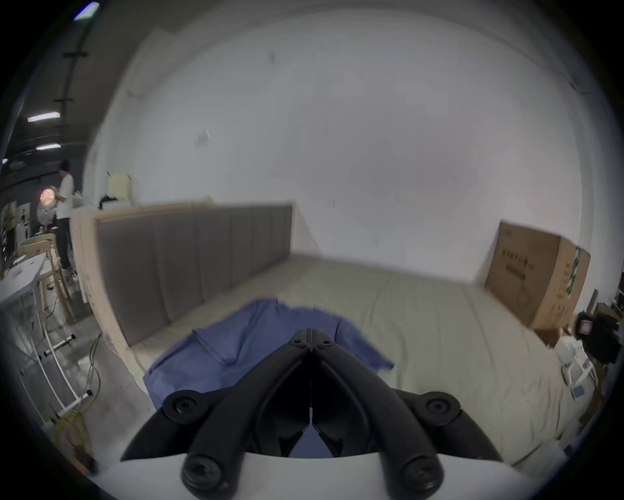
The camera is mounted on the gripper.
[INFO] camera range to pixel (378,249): 1.186m
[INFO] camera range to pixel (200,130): 1.383m
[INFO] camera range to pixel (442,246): 1.043m
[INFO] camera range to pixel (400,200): 1.070m
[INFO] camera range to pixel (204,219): 0.539m
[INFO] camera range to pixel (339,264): 1.164m
